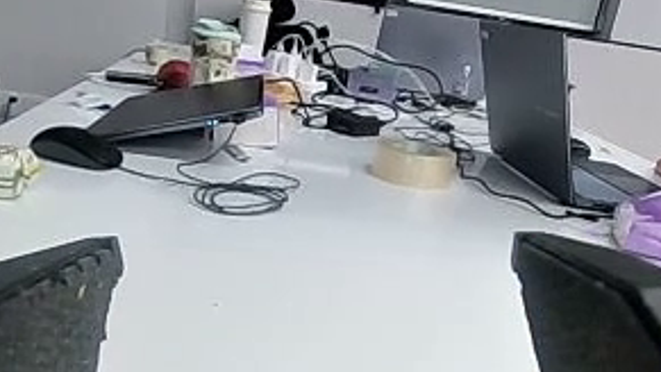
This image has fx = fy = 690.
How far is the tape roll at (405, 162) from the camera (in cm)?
93.5
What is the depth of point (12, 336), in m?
0.07
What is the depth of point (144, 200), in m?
0.69
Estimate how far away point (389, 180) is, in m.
0.92
